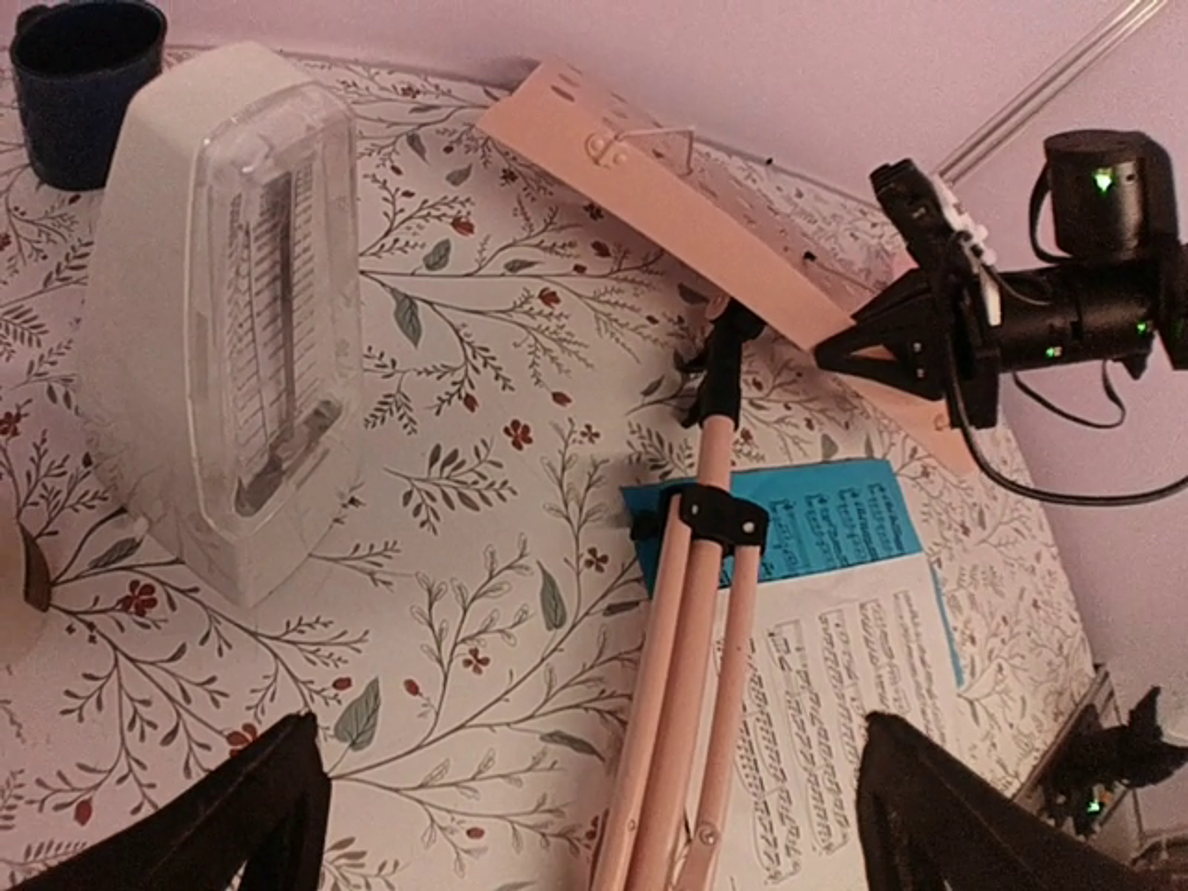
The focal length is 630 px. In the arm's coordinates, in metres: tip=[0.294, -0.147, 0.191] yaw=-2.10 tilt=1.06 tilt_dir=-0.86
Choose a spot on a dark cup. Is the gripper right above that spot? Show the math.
Dark cup: pixel (88, 97)
Going straight down, the gripper lands at: (373, 752)
Offset right in the picture ≈ -0.220 m
Offset up in the picture ≈ 0.250 m
Picture right, in the arm's axes = (cos(yaw), sin(yaw)) = (cos(-2.10), sin(-2.10)) = (-0.505, -0.863)
Picture up, in the arm's axes = (-sin(yaw), cos(yaw)) = (0.863, -0.505)
Move = offset right × picture right + offset up × picture up = -0.220 × (-0.505, -0.863) + 0.250 × (0.863, -0.505) = (0.327, 0.064) m
Goal = tip + move = (0.294, -0.147) + (0.327, 0.064) = (0.621, -0.083) m
Distance to move = √(0.327² + 0.064²) = 0.333 m
Lined up (within 0.02 m)? 0.333 ≥ 0.02, so no
